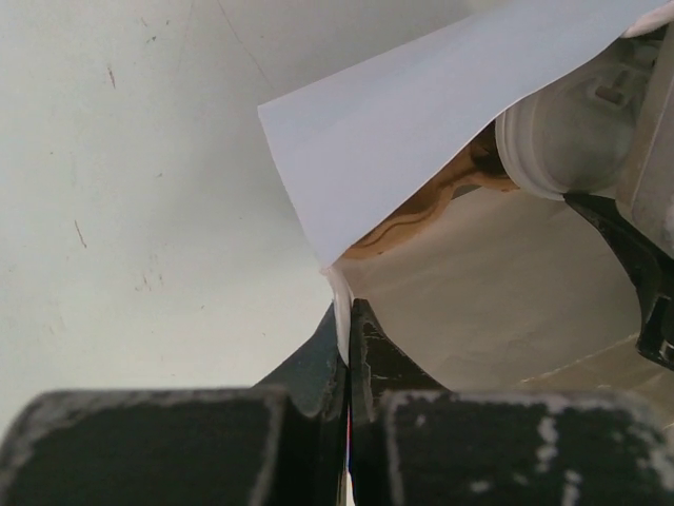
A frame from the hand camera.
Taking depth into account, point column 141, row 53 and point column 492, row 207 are 0.328 m apart.
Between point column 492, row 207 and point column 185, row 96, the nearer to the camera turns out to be point column 492, row 207.
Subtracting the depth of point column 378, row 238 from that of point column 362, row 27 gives 0.087 m.
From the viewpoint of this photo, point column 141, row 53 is 0.403 m away.
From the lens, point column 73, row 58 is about 0.408 m away.
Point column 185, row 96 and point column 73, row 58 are 0.110 m apart.
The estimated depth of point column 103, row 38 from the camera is 0.407 m.
